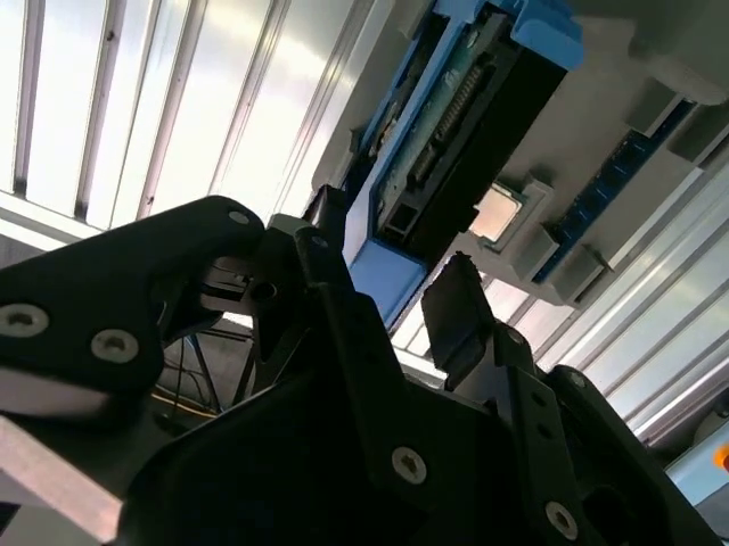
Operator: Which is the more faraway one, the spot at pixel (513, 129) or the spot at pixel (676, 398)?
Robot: I think the spot at pixel (676, 398).
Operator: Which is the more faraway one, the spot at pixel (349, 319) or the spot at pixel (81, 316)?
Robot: I think the spot at pixel (349, 319).
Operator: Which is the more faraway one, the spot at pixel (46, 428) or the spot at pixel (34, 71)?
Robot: I think the spot at pixel (34, 71).
